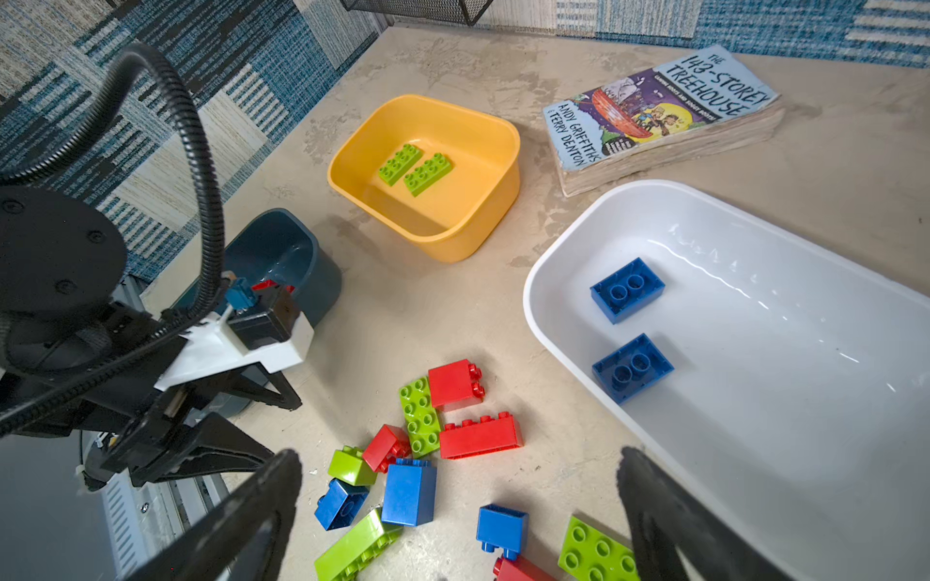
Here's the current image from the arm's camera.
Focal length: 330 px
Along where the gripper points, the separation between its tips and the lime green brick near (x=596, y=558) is 64 millimetres.
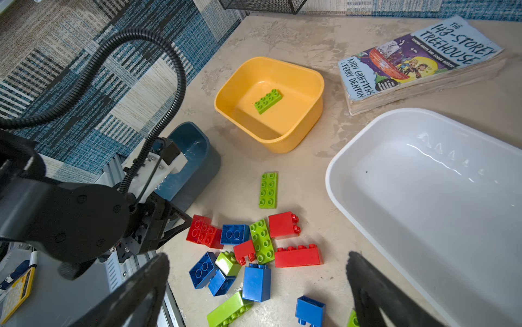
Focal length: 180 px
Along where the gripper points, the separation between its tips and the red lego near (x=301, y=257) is 115 millimetres.
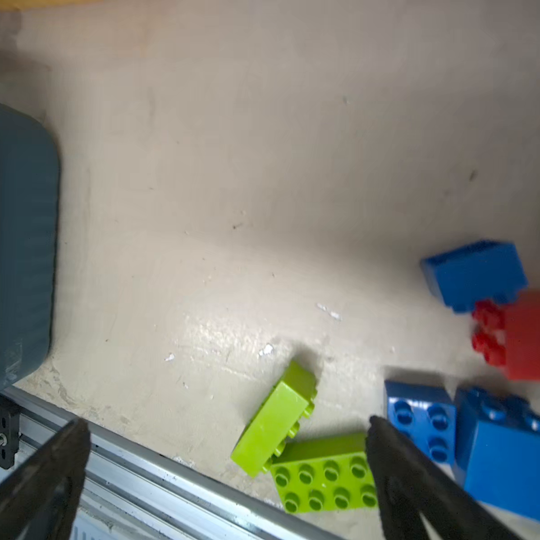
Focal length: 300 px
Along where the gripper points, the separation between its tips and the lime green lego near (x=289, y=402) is 66 millimetres.
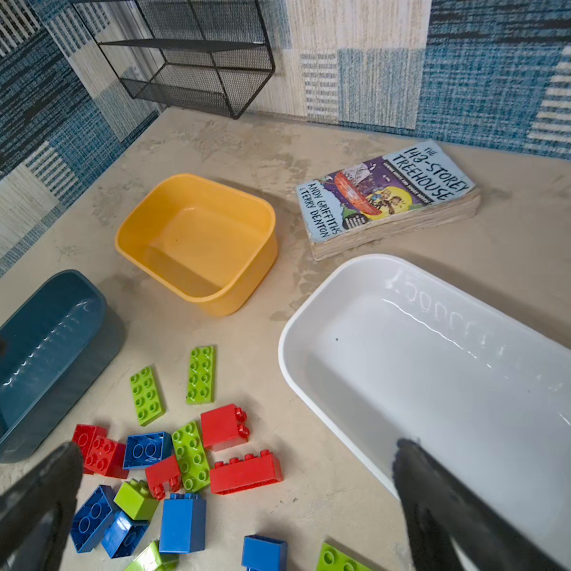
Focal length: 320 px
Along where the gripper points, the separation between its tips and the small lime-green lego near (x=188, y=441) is 187 millimetres.
